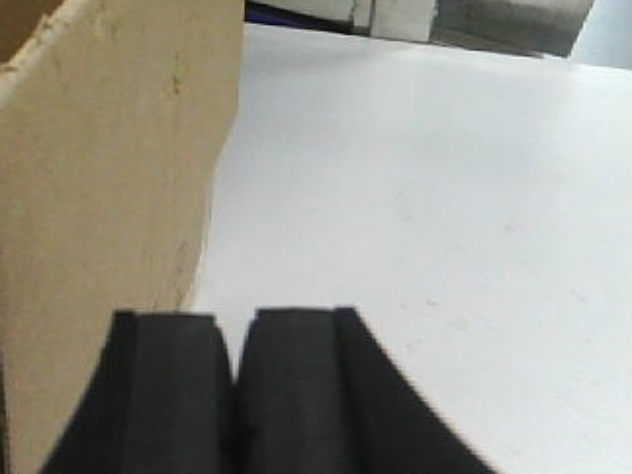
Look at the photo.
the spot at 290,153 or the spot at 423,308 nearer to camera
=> spot at 423,308
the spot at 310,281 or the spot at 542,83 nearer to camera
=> spot at 310,281
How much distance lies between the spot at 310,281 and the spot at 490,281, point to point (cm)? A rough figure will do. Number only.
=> 10
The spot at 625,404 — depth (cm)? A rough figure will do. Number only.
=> 51
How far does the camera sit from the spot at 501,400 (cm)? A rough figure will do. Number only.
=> 50
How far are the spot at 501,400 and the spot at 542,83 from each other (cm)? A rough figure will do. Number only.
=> 34
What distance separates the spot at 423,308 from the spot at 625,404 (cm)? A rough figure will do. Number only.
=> 11
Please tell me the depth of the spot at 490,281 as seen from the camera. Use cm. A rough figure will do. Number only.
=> 57
